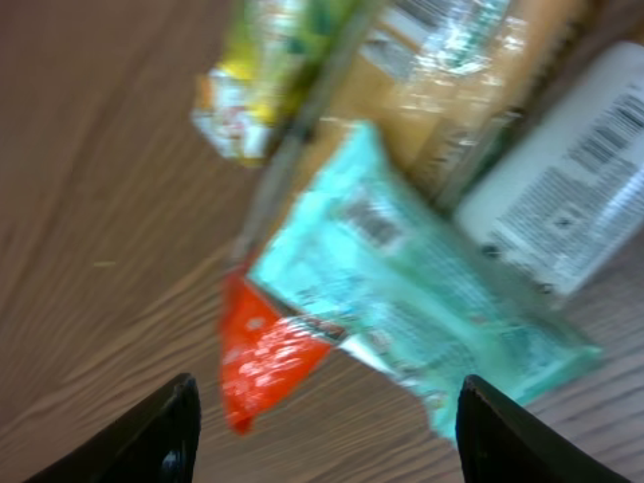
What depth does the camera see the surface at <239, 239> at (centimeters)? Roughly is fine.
27 cm from the camera.
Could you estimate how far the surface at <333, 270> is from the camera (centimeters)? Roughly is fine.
I'd say 18 cm.
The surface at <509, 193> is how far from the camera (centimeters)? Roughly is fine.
About 17 cm.
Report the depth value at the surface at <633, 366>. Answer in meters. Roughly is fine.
The surface at <633, 366> sits about 0.21 m away.
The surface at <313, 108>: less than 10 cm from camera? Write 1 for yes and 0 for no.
0
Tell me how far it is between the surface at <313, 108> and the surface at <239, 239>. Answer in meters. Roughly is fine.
I'd say 0.11 m.
